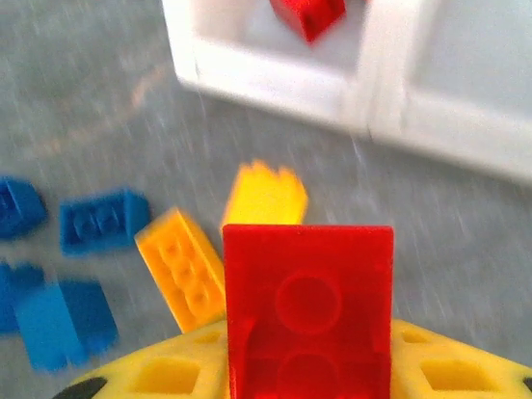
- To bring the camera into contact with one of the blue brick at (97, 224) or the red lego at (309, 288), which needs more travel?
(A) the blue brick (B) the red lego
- (A)
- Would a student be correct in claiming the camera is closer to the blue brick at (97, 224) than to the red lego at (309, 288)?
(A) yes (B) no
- (B)
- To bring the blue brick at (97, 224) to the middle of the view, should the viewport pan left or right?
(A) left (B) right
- (A)
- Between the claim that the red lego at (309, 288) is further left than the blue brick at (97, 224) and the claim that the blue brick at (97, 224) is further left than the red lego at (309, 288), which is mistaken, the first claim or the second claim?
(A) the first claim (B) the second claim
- (A)
